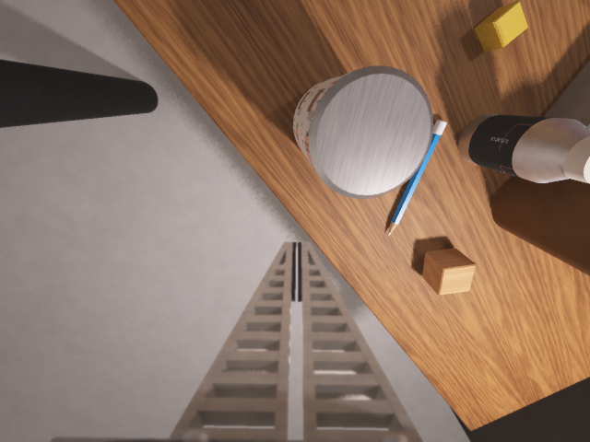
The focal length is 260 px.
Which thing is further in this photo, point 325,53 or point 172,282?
point 172,282

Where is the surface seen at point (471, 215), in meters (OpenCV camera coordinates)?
(0.205, -0.006, 0.305)

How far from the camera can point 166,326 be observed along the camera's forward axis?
1.192 metres

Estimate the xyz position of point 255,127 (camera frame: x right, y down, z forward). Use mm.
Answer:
(-36, -87, 243)

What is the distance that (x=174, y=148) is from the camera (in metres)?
0.879

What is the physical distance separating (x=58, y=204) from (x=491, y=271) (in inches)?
48.77

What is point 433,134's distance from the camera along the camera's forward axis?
0.834ft

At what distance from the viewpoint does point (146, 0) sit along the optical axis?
0.652 ft

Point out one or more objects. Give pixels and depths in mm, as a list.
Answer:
- block [501, 27]: 208 mm
- bottle [528, 146]: 195 mm
- can [365, 130]: 146 mm
- mug [548, 217]: 241 mm
- pencil [417, 177]: 269 mm

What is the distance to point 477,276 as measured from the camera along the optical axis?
34.5 centimetres

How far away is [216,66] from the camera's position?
0.221 meters

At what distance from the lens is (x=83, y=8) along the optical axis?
2.328 feet

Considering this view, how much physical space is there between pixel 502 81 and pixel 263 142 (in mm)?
233

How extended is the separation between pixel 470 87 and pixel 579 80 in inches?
4.05

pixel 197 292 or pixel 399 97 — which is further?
pixel 197 292

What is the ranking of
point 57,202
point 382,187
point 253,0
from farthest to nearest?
1. point 57,202
2. point 253,0
3. point 382,187

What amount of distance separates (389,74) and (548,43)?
0.223 m

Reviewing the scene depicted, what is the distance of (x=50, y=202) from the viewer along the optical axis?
91.5 cm
